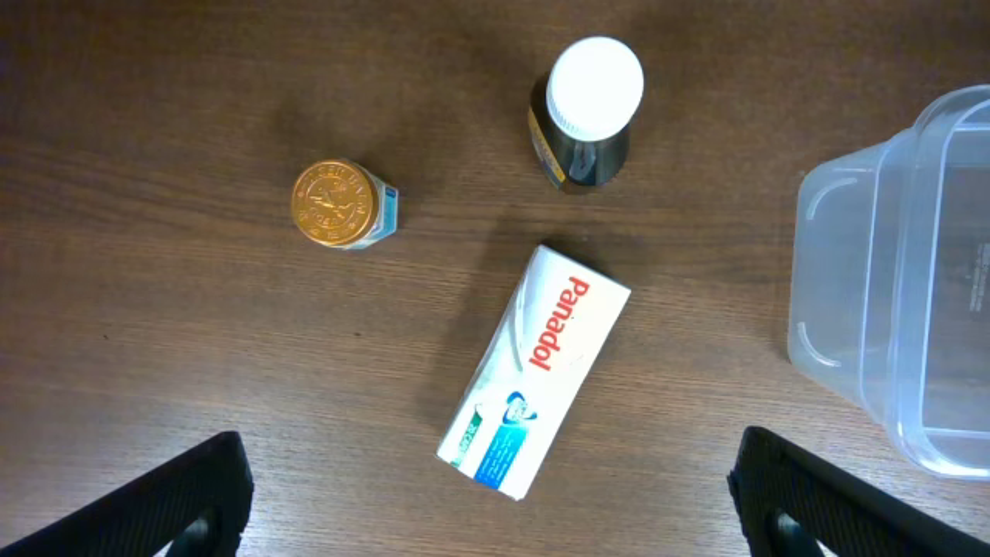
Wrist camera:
Question: the white toothpaste box at (568, 300) how wide
a: 11 millimetres
b: 30 millimetres
c: 18 millimetres
d: 49 millimetres
Answer: d

Question: What's the distance to the white cap at (596, 76) from the camera position?
a: 80 millimetres
b: 161 millimetres
Answer: b

Question: Edge to edge, how wide is the white cap at (596, 76)?
a: 30 millimetres
b: 14 millimetres
Answer: a

Question: Roughly how long would you say the white toothpaste box at (568, 300) is?
a: 120 millimetres
b: 55 millimetres
Answer: a

